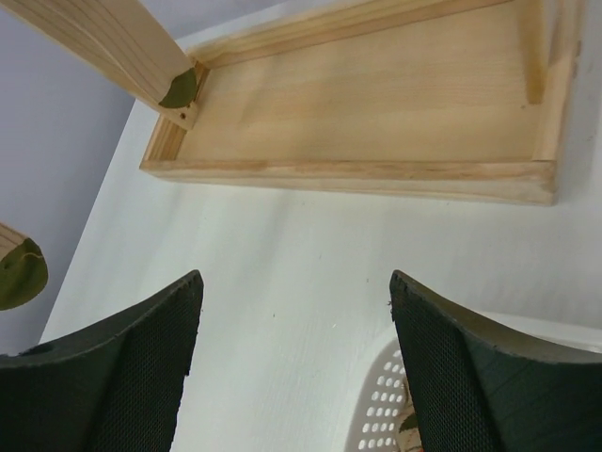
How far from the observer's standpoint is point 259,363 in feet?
1.36

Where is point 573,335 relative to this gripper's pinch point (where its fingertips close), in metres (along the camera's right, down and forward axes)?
(0.153, 0.039, 0.052)

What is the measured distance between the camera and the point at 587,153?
0.986 ft

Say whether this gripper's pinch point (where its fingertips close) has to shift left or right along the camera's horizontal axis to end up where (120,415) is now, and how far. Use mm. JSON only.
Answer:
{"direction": "left", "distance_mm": 37}

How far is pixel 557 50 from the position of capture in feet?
0.94

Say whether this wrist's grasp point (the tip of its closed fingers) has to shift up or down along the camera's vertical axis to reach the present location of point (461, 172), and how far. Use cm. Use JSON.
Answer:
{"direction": "up", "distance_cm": 6.5}

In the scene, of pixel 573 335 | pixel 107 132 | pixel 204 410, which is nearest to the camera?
pixel 573 335

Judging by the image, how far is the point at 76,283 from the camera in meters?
0.70

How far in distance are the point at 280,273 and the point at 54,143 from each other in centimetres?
62.9

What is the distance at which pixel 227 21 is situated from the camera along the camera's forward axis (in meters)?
0.72

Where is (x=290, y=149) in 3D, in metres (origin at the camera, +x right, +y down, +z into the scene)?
(-0.012, -0.103, 0.488)

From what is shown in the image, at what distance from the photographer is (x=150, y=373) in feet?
0.31

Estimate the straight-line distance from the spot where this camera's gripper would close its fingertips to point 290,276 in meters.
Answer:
0.28

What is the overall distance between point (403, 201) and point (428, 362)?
29.1cm

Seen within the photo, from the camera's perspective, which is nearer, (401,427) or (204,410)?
(401,427)

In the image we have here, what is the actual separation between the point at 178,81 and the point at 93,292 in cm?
43.5

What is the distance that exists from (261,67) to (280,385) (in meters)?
0.47

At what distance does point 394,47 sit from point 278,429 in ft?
1.49

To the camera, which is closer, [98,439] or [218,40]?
[98,439]

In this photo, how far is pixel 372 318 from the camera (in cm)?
35.7

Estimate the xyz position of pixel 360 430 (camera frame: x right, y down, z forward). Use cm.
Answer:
(4.4, 14.7, 26.2)

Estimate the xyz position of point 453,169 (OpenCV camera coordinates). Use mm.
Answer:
(129, -47, 305)

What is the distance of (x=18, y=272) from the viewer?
309 millimetres

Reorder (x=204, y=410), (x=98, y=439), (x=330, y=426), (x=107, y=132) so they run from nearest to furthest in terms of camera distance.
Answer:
(x=98, y=439) < (x=330, y=426) < (x=204, y=410) < (x=107, y=132)

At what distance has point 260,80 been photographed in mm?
575

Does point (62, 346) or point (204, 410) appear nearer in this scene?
point (62, 346)

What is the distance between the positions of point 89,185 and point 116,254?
0.864ft
